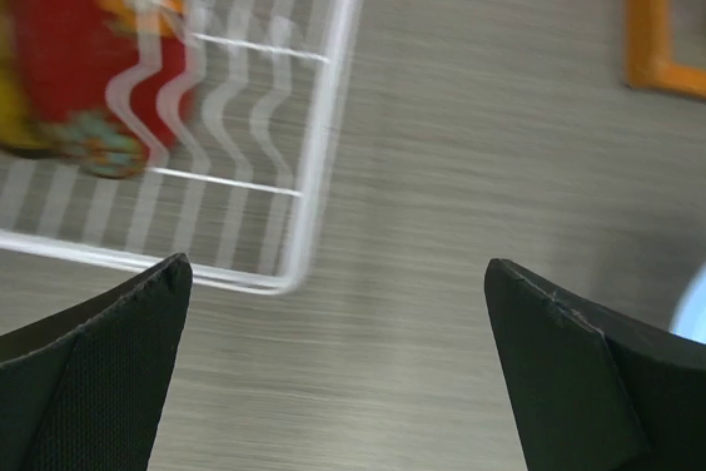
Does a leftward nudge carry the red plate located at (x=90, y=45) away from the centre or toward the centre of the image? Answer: away from the centre
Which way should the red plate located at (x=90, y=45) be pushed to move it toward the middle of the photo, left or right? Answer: right
